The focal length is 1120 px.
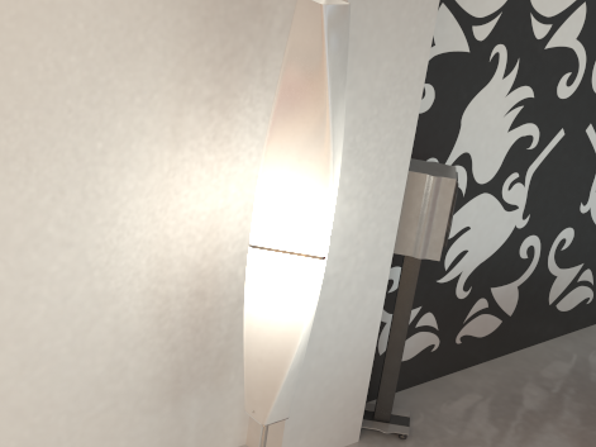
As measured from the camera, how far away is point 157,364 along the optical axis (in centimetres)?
381

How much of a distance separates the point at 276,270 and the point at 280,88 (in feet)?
1.78

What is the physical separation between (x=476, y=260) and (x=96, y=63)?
207 centimetres

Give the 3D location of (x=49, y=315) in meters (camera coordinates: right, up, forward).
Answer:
(-0.74, -0.28, 3.46)

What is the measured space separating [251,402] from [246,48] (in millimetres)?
1120

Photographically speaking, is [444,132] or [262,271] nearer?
[262,271]

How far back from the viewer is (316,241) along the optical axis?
10.9ft

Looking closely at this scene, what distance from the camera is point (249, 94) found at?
11.8 feet

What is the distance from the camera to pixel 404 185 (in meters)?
3.93

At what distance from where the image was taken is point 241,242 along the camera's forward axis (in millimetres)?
3831

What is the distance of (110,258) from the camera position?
11.5ft

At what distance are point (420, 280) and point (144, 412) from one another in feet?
4.24

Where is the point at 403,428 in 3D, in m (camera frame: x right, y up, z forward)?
(0.42, -0.81, 4.41)

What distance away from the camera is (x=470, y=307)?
15.9ft

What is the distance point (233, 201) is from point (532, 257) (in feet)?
5.87

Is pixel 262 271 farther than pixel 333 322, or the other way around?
pixel 333 322

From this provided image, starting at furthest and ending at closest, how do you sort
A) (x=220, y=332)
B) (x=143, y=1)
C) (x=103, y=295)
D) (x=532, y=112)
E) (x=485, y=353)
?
1. (x=485, y=353)
2. (x=532, y=112)
3. (x=220, y=332)
4. (x=103, y=295)
5. (x=143, y=1)

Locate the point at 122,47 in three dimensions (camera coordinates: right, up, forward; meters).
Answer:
(-0.49, 0.49, 3.26)

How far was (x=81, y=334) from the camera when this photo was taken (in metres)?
3.56

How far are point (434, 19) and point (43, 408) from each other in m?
1.76

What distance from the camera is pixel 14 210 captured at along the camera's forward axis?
3.25 metres

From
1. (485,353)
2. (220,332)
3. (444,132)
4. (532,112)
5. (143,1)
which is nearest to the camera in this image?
(143,1)

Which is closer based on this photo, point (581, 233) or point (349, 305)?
point (349, 305)
